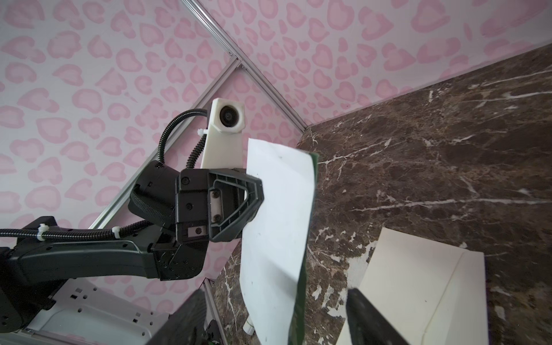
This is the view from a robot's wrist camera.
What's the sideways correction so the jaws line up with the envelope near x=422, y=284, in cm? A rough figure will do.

20 cm to the right.

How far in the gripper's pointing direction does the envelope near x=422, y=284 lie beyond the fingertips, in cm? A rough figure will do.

10 cm.

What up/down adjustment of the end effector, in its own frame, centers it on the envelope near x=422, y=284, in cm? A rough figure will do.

15 cm down.

